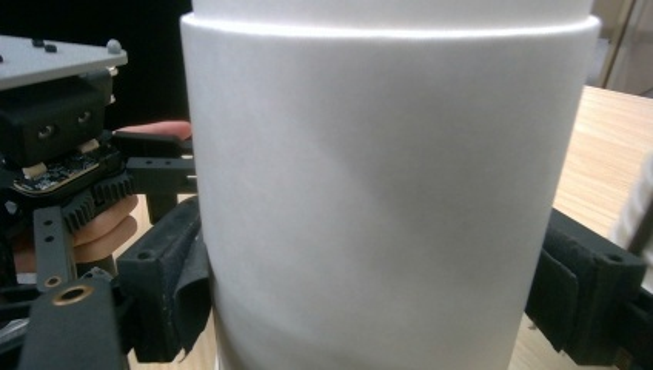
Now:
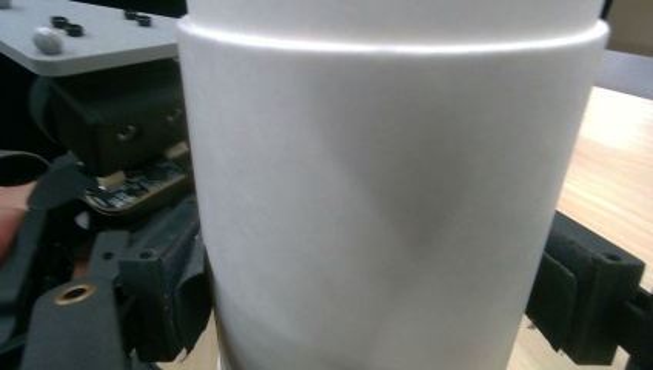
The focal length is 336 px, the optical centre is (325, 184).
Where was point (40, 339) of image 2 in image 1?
on the gripper
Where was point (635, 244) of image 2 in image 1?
hidden
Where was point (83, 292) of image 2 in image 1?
on the gripper
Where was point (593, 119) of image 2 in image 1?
hidden
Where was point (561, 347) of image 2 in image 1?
on the gripper
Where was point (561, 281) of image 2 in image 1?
on the gripper
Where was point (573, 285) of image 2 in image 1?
on the gripper
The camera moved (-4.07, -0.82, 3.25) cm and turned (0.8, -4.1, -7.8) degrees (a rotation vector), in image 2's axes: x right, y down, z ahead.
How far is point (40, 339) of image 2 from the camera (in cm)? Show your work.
Same point in image 1: it moves with the camera, so can't triangulate
Depth ~ 5.2 cm
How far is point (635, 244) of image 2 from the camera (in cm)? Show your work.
Same point in image 1: hidden, so can't triangulate
Depth ~ 24.1 cm
